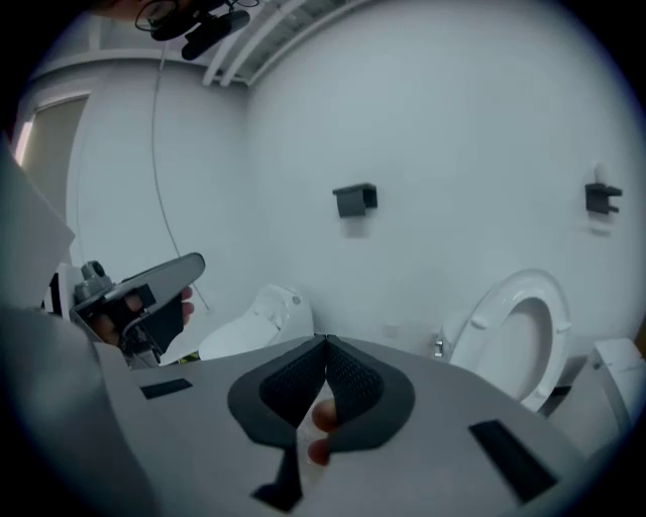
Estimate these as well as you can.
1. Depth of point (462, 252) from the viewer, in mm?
475 millimetres
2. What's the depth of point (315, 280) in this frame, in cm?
100.1 centimetres
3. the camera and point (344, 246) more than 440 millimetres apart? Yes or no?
yes
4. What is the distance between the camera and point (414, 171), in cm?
51.0 centimetres
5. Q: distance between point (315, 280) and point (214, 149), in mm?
1369 millimetres
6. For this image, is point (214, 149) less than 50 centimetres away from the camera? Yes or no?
no
